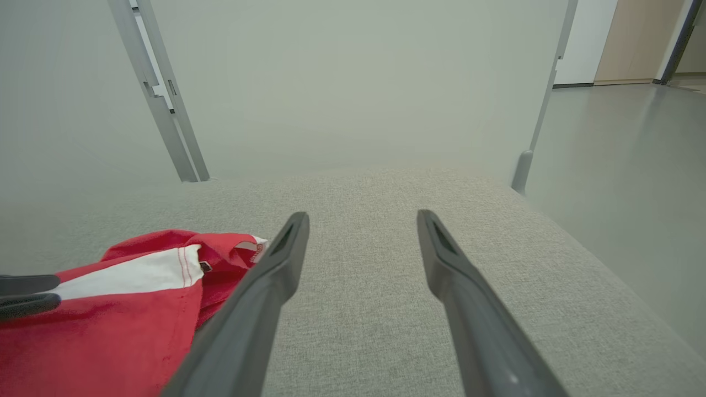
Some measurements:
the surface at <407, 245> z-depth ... 12 in.
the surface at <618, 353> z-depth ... 8 in.
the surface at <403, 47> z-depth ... 26 in.
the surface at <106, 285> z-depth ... 8 in.
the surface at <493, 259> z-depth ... 11 in.
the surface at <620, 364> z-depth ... 7 in.
